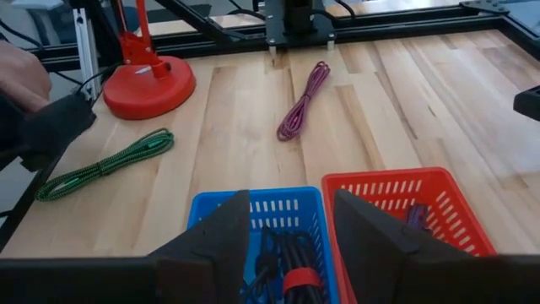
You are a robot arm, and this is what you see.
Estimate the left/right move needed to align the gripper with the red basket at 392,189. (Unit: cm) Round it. right: 11
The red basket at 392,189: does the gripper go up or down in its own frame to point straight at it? down
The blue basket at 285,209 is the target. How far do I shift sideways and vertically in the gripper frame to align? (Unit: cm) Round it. right: 1, then down: 8
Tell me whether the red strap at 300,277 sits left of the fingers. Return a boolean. false
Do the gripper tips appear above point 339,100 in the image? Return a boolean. false
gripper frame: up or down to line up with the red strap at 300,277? down
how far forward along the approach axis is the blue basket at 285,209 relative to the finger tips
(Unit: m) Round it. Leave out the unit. 0.13
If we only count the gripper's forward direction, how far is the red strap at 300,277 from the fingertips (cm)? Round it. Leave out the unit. 6
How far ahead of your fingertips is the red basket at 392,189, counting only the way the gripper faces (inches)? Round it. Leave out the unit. 5
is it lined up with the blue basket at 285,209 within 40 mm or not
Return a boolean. false
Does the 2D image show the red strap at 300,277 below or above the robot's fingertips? below
